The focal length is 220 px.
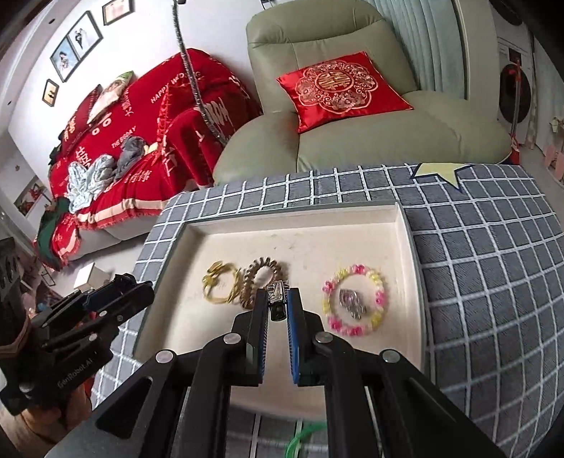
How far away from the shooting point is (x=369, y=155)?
49.3 cm

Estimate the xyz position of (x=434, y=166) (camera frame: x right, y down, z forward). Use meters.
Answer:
(0.241, -0.102, 0.277)

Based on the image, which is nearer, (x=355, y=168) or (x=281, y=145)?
(x=355, y=168)

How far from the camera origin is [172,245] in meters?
0.28

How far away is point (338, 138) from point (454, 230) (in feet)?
1.50

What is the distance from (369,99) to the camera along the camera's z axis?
60.8cm

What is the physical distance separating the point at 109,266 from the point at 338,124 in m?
1.81

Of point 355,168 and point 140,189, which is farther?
point 140,189

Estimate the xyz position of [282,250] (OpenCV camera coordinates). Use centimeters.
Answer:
(0.0, 2.5, 25.8)

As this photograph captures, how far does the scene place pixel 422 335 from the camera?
129 millimetres

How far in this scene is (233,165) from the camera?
1.890 ft

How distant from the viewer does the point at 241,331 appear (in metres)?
0.08

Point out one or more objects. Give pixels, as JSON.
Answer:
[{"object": "yellow band", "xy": [218, 282]}, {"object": "pink-and-yellow bead ring", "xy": [352, 300]}, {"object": "brown coil tie", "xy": [261, 273]}]

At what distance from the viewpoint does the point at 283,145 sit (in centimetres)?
60.6

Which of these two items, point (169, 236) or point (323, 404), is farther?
point (169, 236)

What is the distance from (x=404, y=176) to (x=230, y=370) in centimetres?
32.3

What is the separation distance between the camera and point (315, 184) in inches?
12.87

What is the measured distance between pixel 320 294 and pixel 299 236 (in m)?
0.08
